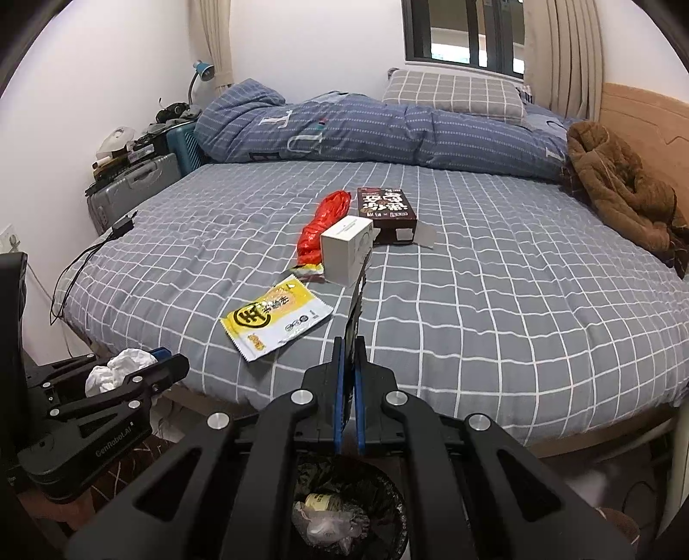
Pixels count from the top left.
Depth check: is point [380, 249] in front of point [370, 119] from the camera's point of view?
Yes
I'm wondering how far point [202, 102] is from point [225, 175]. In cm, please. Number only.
77.3
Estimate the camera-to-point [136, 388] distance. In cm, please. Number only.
10.2
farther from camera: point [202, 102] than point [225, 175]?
Yes
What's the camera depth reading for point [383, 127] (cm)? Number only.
79.0
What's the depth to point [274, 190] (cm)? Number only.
68.5
